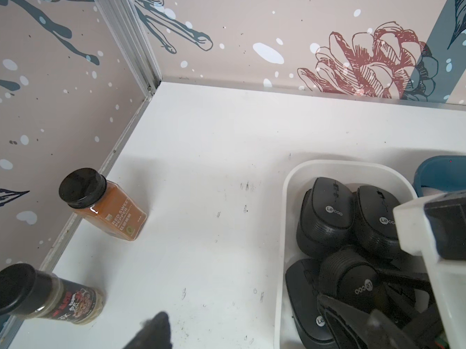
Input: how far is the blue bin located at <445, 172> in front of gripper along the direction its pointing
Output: ~9.3 in
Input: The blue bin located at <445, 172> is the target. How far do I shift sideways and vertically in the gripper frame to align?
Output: 9.8 in right; 1.6 in down
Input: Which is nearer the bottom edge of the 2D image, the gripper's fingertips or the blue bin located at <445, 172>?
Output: the gripper's fingertips
